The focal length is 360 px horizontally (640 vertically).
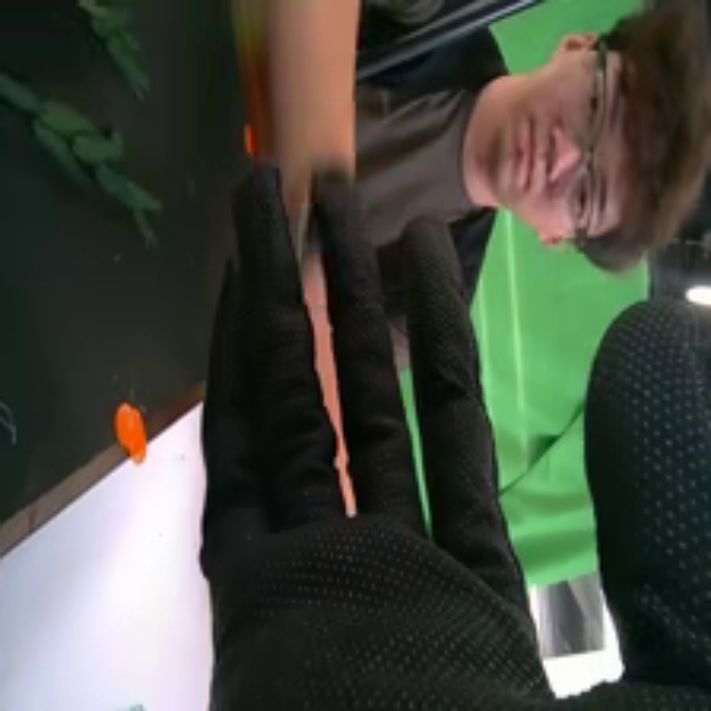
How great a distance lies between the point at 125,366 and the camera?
0.195 m

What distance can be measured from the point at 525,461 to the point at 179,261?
1380 mm

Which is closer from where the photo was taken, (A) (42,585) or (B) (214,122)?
(A) (42,585)

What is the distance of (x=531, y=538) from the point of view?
1.406 meters

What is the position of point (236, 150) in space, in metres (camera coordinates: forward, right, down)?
(0.346, -0.119, -0.110)

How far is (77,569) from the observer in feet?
0.525

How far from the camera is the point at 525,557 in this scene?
141.8 centimetres

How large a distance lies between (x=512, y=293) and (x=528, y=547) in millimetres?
572

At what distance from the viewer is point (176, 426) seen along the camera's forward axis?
0.231m

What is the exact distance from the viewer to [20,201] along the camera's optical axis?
15.0cm

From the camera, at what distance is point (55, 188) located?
0.541 feet

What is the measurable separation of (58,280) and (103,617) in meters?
0.091

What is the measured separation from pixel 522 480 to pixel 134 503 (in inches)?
56.78

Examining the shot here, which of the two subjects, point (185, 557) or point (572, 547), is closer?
point (185, 557)

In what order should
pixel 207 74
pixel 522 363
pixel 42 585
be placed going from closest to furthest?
pixel 42 585, pixel 207 74, pixel 522 363

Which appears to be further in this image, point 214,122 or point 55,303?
point 214,122

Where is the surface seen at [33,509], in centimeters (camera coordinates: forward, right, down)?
(14.4, -13.2, 3.6)

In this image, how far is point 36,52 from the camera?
0.533 feet

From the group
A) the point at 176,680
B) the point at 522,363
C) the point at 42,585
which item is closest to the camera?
the point at 42,585

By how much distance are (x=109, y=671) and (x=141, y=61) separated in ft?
0.652

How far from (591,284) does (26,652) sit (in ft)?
4.994

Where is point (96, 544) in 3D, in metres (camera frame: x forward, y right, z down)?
(0.169, -0.125, 0.051)

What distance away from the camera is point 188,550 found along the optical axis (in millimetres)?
233
